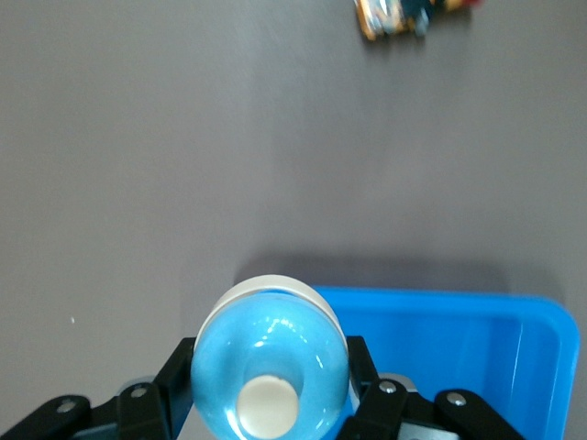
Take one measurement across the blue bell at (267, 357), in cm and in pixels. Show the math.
True size ≈ 5.7 cm
Endpoints: (193, 357), (348, 357)
Size in pixels = 348 − 193 = 155 px
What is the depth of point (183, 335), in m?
0.30
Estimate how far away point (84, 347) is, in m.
0.31
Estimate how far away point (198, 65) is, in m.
0.26
